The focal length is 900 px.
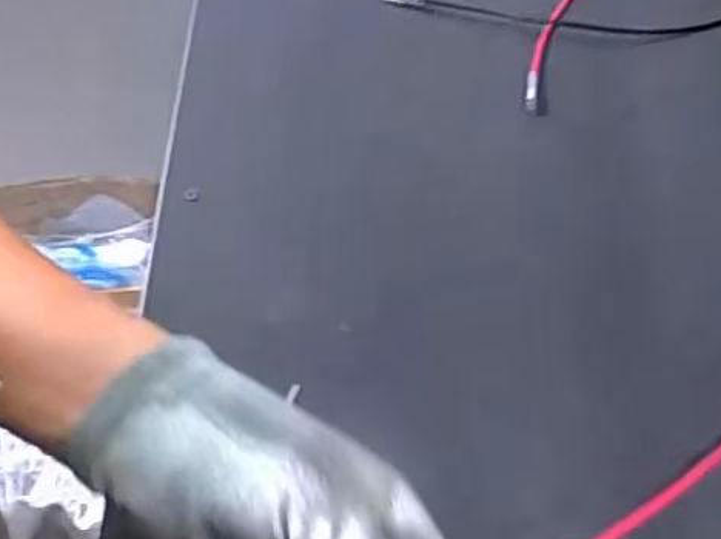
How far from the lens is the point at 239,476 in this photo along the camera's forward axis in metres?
0.280

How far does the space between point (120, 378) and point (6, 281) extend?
0.062 m

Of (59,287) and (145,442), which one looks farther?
(59,287)

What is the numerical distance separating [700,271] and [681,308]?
0.93 inches

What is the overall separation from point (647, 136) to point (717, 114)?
0.140ft

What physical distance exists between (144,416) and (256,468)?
0.045m

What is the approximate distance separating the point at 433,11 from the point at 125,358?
0.317m

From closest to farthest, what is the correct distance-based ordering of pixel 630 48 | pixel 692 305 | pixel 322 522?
pixel 322 522 → pixel 692 305 → pixel 630 48

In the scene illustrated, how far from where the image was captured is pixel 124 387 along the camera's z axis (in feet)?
0.996

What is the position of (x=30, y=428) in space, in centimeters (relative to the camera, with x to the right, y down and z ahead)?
(-11.7, 5.7, 31.3)

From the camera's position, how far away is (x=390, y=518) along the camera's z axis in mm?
297

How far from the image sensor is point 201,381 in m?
0.301

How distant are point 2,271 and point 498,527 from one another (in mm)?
233

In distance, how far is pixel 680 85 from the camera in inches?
20.45

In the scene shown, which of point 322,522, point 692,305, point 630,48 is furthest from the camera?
point 630,48

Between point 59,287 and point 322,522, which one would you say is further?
point 59,287

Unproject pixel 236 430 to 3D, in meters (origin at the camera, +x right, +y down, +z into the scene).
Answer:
(-0.040, 0.052, 0.288)

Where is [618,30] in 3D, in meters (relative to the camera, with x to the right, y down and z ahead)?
(0.152, -0.142, 0.537)

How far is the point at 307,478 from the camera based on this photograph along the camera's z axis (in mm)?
280

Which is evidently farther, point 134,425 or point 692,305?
point 692,305

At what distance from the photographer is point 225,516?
281 millimetres

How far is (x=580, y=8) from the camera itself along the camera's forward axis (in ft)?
1.768

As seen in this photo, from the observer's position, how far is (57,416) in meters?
0.309
